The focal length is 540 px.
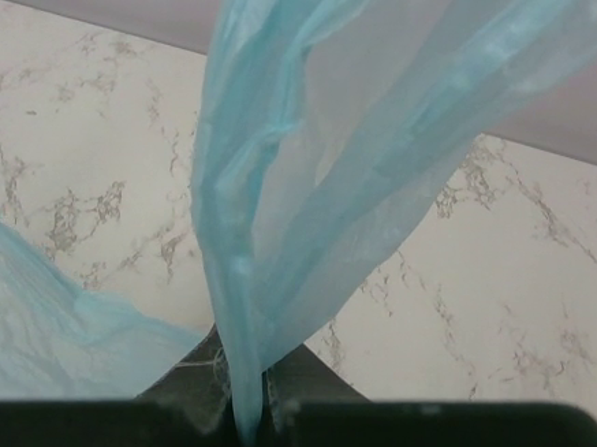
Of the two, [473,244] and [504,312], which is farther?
[473,244]

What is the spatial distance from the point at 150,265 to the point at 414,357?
0.771ft

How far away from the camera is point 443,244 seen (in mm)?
505

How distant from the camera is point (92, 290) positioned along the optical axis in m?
0.44

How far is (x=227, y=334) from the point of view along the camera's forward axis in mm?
109

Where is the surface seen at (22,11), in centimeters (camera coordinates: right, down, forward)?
(-36.4, -28.0, 67.9)

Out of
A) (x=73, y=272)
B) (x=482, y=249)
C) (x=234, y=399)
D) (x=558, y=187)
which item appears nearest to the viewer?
(x=234, y=399)

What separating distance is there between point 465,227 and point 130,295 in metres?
0.32

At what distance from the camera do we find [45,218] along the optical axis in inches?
19.01

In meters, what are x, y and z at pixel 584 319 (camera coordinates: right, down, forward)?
(0.242, 0.082, 0.469)

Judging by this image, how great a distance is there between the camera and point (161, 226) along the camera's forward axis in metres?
0.49

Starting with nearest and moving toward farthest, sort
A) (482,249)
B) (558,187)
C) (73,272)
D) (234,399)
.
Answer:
(234,399)
(73,272)
(482,249)
(558,187)

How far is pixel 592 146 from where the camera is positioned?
1.953 feet

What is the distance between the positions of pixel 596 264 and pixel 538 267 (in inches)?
2.16

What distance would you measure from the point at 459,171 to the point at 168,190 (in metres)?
0.30

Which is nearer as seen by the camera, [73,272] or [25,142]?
[73,272]

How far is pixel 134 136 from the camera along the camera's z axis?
556 millimetres

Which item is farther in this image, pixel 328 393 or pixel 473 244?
pixel 473 244

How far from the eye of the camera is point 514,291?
0.48m

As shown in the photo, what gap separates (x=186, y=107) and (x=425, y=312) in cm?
33.5

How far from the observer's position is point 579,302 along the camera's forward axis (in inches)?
18.86

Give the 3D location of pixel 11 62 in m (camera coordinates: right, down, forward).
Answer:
(-0.344, -0.193, 0.616)
